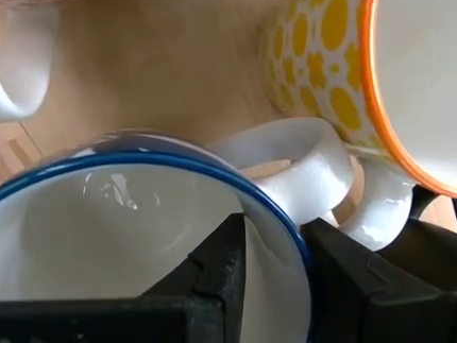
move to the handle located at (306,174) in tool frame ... Right by 0.7 centimeters, up by 2.1 centimeters, back by 0.7 centimeters.
